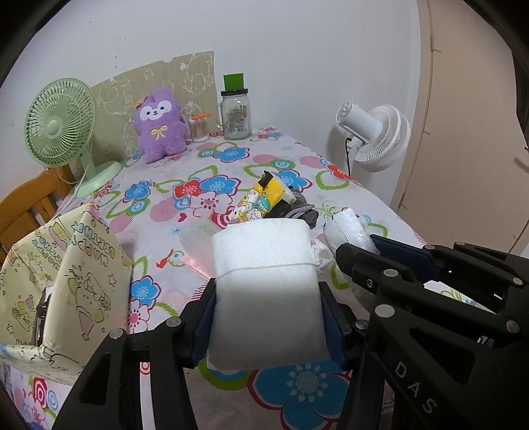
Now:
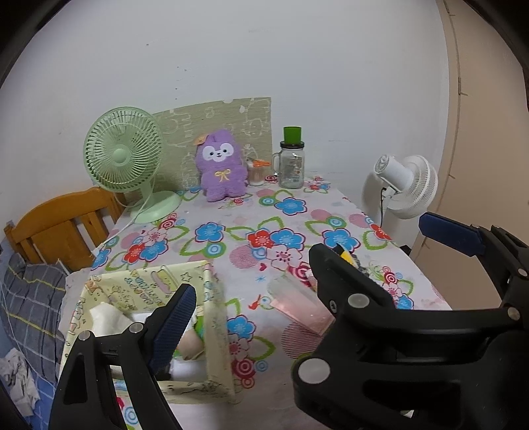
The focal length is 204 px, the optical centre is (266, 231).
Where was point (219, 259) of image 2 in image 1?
[139, 215]
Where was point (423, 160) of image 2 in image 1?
[392, 108]
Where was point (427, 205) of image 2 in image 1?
[399, 155]
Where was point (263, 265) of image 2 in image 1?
[183, 215]
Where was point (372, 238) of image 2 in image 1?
[328, 178]
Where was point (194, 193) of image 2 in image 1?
[136, 159]
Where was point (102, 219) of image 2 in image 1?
[56, 204]
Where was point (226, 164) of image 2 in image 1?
[162, 121]
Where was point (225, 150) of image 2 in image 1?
[162, 108]
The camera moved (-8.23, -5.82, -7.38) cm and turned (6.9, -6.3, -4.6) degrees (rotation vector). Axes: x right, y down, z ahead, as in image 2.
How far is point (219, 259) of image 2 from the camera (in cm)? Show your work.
Match in image 1: (139, 215)
Lens distortion: too large to triangulate
Estimated depth ≈ 38.2 cm
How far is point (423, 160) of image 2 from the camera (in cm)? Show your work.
Match in image 1: (392, 108)
Lens distortion: too large to triangulate
Estimated depth ≈ 60.5 cm
